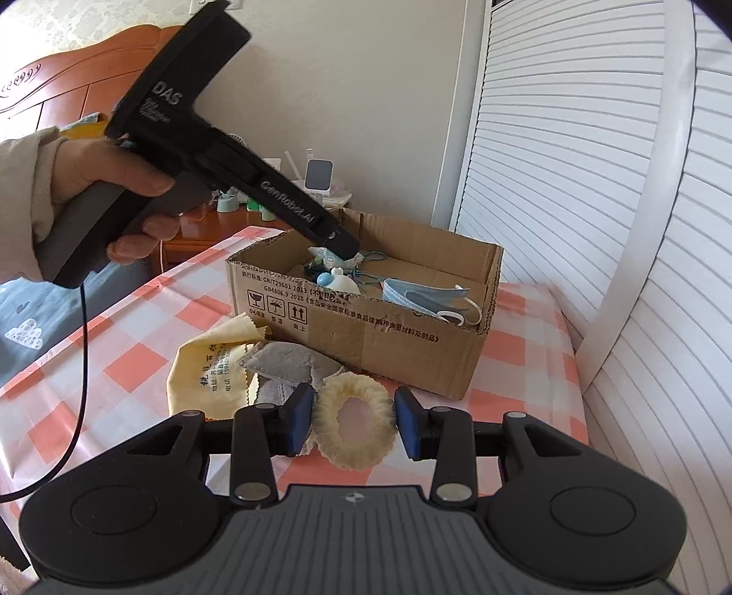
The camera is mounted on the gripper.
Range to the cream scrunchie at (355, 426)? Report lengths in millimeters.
The camera is 128 mm from the cream scrunchie at (355, 426).
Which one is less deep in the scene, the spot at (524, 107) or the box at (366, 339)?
The box at (366, 339) sits closer.
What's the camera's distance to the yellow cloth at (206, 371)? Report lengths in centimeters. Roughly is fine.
29 cm.
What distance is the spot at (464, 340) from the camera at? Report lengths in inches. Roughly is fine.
Close to 10 in.
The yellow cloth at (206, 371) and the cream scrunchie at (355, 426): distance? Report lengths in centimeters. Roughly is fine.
Best guess: 21 cm.
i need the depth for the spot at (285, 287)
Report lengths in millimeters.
Roughly 304 mm from the viewpoint.
